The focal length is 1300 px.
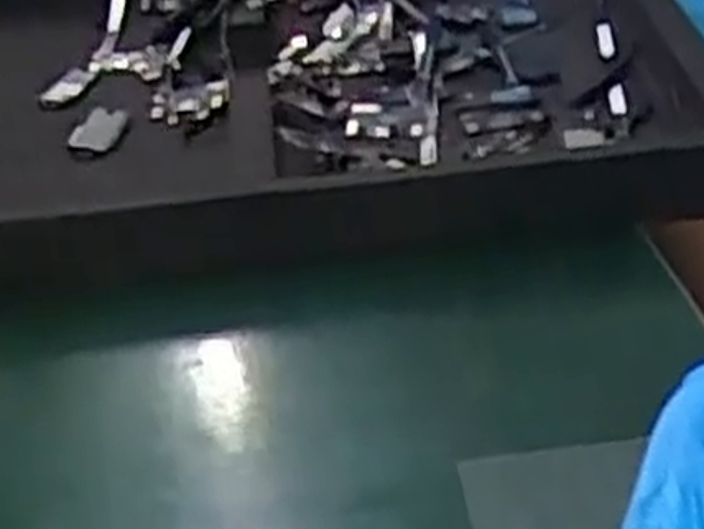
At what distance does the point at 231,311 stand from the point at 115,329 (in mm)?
48

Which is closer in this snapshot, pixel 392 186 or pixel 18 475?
pixel 18 475

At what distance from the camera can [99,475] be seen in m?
0.45

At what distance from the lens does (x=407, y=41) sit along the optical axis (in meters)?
0.68

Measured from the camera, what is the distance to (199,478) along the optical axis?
44.7cm

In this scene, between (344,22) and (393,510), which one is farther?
(344,22)

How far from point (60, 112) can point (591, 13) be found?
0.926ft

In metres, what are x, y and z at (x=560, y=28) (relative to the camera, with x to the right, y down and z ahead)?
(0.108, -0.123, 0.688)

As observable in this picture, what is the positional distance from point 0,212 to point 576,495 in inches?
10.47

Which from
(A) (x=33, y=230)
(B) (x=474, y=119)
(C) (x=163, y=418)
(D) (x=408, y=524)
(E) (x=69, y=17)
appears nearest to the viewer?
(D) (x=408, y=524)

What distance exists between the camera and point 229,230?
21.13 inches

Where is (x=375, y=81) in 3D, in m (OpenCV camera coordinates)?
(0.012, -0.092, 0.659)

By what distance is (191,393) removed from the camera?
1.635 feet

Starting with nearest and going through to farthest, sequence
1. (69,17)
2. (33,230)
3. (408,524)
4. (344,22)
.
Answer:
(408,524) → (33,230) → (344,22) → (69,17)

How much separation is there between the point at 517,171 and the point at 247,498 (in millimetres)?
181

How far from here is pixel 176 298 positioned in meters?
0.54

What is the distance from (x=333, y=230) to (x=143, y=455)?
5.17 inches

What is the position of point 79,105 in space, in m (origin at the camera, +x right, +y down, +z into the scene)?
(-0.142, -0.083, 0.679)

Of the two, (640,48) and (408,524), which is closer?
(408,524)

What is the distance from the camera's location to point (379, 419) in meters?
0.47

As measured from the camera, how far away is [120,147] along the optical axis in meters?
0.63

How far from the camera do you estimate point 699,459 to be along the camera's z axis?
0.32m

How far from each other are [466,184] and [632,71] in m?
0.15
